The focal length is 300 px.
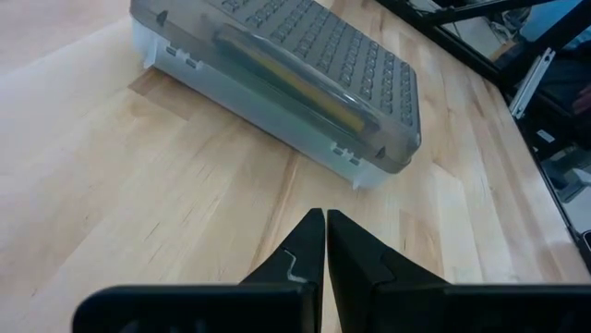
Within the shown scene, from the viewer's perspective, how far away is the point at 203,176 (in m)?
0.190

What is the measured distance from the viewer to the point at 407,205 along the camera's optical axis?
0.272 metres

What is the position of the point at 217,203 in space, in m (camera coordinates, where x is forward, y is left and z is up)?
(0.183, 0.050, -0.021)

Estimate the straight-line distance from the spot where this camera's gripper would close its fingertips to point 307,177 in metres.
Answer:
0.124

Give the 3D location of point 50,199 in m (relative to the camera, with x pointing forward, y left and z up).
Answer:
(0.142, 0.120, -0.014)

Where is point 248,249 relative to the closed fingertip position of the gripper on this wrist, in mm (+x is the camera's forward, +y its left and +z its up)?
(68, 39, -28)

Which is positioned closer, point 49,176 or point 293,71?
point 49,176

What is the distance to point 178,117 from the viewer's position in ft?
0.685

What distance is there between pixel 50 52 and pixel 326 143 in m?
0.196

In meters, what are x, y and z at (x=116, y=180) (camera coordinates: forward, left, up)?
(0.166, 0.101, -0.006)

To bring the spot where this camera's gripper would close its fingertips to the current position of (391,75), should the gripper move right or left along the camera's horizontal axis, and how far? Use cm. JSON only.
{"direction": "right", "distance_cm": 7.2}

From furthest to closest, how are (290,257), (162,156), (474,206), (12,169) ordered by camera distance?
1. (474,206)
2. (162,156)
3. (12,169)
4. (290,257)

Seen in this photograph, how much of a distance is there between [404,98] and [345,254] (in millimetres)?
205

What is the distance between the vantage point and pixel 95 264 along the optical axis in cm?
13.5

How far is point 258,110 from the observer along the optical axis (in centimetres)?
22.5

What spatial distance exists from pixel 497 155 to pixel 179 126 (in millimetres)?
471

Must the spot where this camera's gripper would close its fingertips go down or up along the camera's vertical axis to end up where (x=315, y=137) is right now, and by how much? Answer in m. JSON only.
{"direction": "up", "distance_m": 0.044}

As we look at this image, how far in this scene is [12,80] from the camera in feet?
0.557

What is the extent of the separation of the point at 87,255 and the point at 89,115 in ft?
0.293

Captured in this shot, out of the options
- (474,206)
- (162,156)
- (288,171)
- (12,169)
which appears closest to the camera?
(12,169)

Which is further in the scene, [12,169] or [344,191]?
[344,191]

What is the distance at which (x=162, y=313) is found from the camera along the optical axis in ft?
0.115

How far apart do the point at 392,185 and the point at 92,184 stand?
0.233m

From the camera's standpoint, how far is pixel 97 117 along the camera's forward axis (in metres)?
0.180

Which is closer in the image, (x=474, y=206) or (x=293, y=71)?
(x=293, y=71)

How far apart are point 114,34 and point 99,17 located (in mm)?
23

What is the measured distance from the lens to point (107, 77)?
0.666ft
